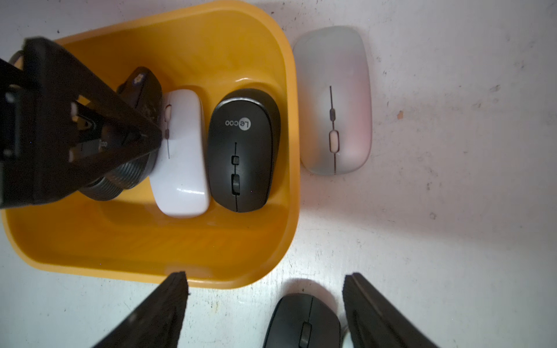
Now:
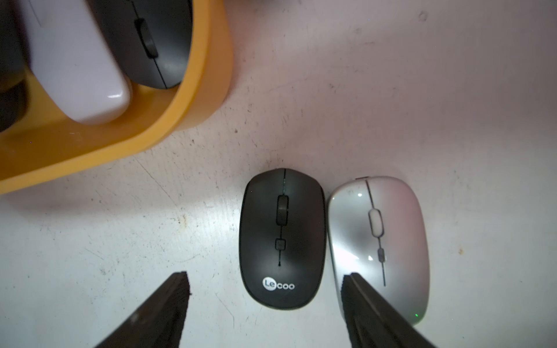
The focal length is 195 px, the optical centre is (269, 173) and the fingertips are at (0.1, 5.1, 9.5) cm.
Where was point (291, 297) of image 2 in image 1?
out of view
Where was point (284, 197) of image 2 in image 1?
[308, 326]
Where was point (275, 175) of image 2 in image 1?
[304, 301]
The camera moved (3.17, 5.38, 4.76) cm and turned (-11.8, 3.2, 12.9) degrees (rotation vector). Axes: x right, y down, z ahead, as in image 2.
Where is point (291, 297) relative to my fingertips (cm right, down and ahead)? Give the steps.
In image 1: out of view, so can't triangulate
Depth by eye ≈ 12.8 cm
Right of the camera ≈ 1.4 cm
Down from the camera ≈ 7.6 cm
Offset = (right, down, depth) − fingertips = (1.4, 7.6, 12.8) − (0.1, 5.1, 9.5) = (1.3, 2.5, 3.3) cm
Would closing now pinch that exact spot? no
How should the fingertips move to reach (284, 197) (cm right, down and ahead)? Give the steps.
In image 1: (308, 326)
Lens distortion: small, but non-square pixels can throw off triangulation
Depth by eye ≈ 12.5 cm
Right of the camera = (x − centre x) × depth / focal length = (284 − 269) × 12.5 / 195 = 1.0 cm
Down from the camera = (y − centre y) × depth / focal length = (197 − 173) × 12.5 / 195 = 1.5 cm
Offset = (right, down, depth) − fingertips = (1.0, 1.5, 12.5) − (0.1, 5.1, 9.5) = (0.9, -3.6, 3.0) cm
Would closing now pinch that exact spot? no
